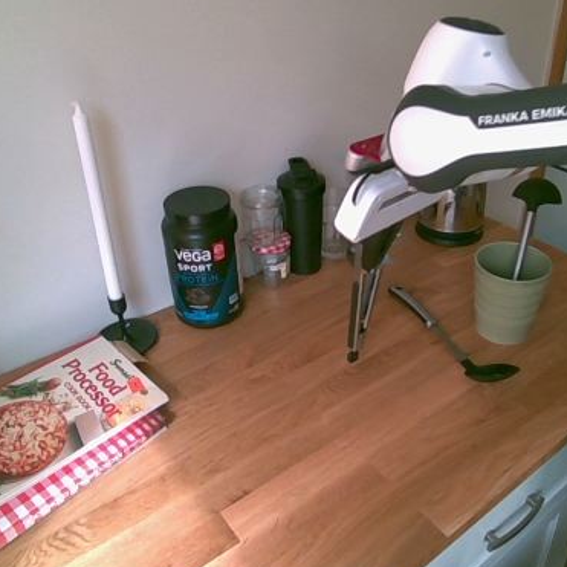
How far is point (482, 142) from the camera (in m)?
0.516
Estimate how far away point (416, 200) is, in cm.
77.3
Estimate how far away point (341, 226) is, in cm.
71.7
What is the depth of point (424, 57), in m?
0.642
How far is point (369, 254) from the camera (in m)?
0.823
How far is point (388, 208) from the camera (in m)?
0.729
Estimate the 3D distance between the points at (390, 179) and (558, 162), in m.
0.251
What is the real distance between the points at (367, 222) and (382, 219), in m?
0.033
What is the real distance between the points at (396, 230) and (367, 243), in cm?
4.3
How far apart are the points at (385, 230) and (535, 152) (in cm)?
31.1
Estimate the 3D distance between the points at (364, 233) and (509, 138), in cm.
25.4
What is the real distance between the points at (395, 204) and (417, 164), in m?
0.178
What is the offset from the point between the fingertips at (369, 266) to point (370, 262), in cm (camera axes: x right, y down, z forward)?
0.0, -0.7, -1.9
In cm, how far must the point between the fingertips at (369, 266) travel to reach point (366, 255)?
2.4
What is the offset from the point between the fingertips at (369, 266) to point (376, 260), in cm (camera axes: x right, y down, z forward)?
0.8, -0.9, -2.5
